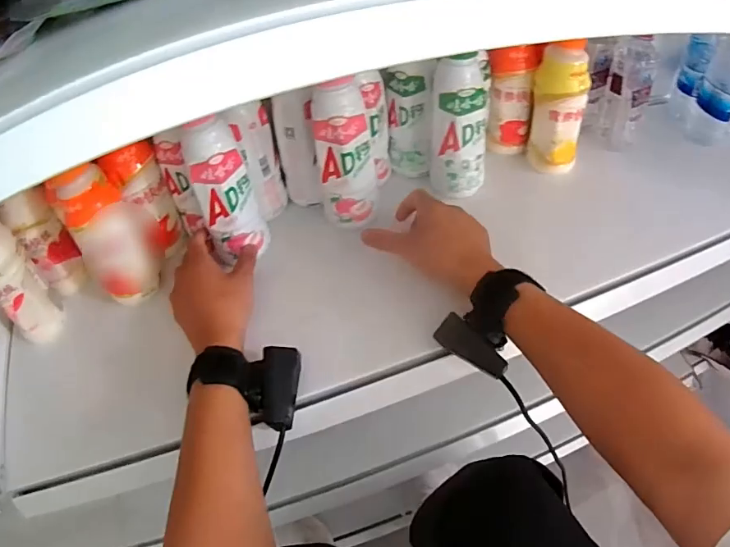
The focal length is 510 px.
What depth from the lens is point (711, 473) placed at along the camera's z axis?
230 millimetres

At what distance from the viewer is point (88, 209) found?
0.43m

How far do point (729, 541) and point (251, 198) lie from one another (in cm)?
49.5

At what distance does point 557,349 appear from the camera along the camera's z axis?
36.5cm

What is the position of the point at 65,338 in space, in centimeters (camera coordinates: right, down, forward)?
(-34.0, 6.9, 49.5)

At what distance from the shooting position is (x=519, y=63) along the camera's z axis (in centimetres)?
54.2

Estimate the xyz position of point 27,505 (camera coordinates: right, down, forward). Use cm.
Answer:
(-35.4, 22.9, 39.3)

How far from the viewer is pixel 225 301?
0.47m

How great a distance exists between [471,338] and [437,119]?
9.36 inches

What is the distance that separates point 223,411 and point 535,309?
0.26m

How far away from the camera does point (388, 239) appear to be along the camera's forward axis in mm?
500

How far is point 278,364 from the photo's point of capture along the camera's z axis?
422mm

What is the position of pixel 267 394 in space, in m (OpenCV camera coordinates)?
(-0.084, 0.101, 0.412)

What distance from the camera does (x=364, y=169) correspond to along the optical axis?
0.52 metres

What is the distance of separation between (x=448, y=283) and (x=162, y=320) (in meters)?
0.31

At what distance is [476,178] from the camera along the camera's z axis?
0.57 metres
